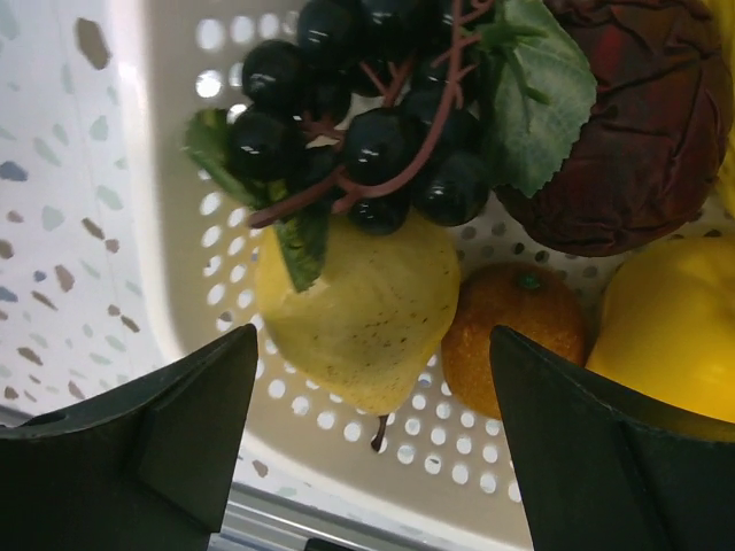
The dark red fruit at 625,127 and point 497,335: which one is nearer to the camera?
dark red fruit at 625,127
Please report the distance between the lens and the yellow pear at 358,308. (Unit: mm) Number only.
135
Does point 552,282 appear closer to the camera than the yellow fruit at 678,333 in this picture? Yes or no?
no
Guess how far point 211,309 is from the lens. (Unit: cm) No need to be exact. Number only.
15
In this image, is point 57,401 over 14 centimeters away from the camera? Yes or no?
yes
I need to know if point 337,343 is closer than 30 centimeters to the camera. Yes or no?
yes
